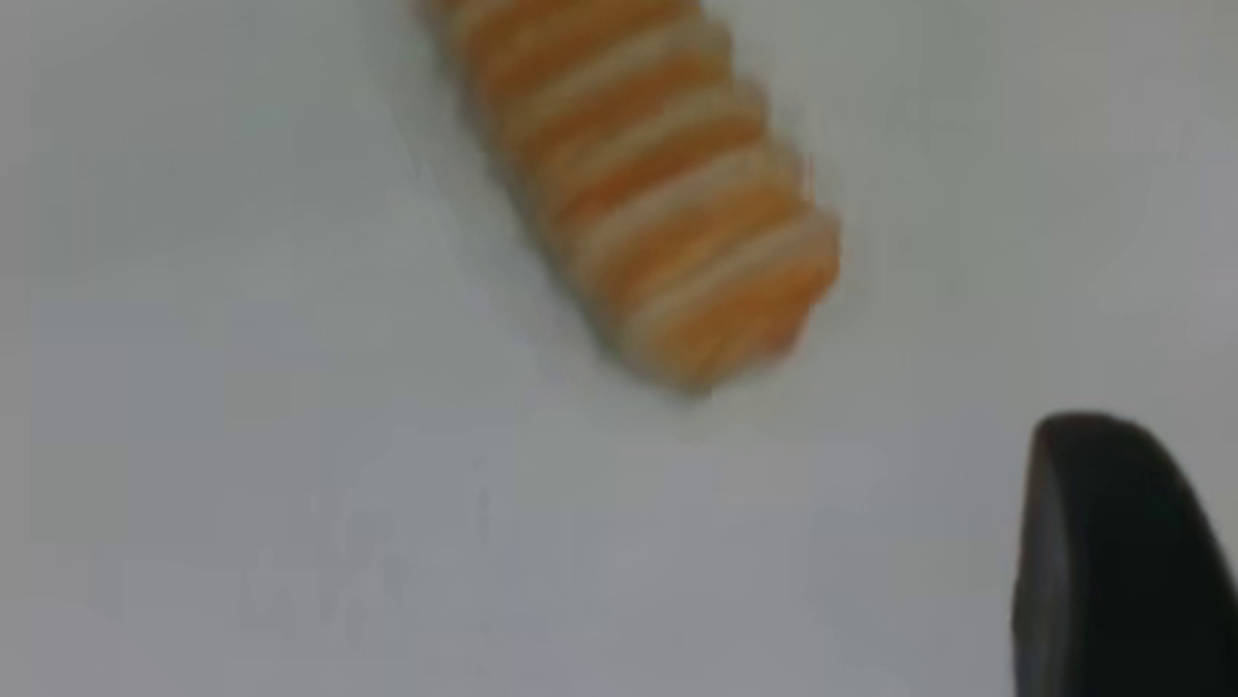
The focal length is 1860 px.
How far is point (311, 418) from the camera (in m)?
0.443
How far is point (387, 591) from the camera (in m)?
0.429
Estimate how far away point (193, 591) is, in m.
0.425
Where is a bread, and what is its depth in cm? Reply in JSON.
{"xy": [679, 217], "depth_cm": 43.3}
